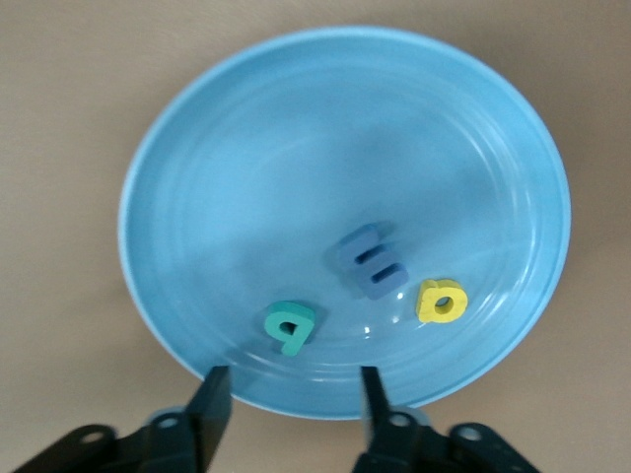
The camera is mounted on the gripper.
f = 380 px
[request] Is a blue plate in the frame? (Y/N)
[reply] Y
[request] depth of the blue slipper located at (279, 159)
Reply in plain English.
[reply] I can't find the blue slipper in this picture.
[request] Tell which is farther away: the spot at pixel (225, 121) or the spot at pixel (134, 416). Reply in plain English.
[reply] Of the spot at pixel (225, 121) and the spot at pixel (134, 416), the more distant from the viewpoint is the spot at pixel (134, 416).
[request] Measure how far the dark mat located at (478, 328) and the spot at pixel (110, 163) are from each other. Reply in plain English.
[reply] I can't find the dark mat in this picture.
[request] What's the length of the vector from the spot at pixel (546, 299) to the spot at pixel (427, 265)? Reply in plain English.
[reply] Straight-line distance, the spot at pixel (546, 299) to the spot at pixel (427, 265): 2.2 inches.
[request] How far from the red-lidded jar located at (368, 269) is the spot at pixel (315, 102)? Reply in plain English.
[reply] I can't answer that: there isn't a red-lidded jar in the photo.
